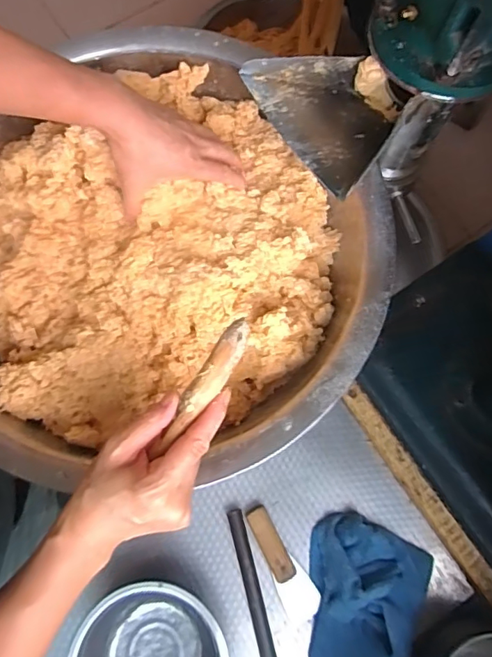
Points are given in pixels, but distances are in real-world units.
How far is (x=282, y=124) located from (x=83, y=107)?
0.182 m

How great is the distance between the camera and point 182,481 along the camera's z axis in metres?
0.370

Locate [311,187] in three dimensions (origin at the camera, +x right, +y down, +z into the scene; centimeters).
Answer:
(6.9, -15.0, 53.3)

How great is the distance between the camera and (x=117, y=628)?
2.256 feet

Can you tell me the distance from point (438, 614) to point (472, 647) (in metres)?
0.059

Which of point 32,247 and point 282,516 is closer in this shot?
point 32,247

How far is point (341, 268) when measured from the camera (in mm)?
548

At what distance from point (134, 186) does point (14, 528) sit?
34.5 cm

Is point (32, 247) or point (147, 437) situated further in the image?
point (32, 247)

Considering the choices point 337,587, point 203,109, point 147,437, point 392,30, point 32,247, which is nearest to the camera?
point 147,437

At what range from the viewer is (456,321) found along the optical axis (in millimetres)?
763

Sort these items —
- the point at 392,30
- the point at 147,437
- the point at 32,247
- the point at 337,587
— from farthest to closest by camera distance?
the point at 337,587 > the point at 32,247 > the point at 392,30 > the point at 147,437

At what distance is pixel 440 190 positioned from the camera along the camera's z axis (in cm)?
153.1

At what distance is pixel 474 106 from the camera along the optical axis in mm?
1359

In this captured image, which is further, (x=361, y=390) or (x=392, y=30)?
(x=361, y=390)

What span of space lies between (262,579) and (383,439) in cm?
24.8

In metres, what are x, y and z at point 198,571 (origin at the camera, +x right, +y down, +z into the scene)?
(-0.064, 0.322, 0.722)

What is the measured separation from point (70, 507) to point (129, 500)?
5.5 centimetres

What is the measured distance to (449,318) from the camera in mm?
766

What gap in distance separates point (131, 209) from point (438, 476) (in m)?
0.549

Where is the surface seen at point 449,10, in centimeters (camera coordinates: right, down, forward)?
(15.0, -23.4, 35.7)

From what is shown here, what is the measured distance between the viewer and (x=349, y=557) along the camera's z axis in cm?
70.6

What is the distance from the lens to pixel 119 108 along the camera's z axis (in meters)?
0.398
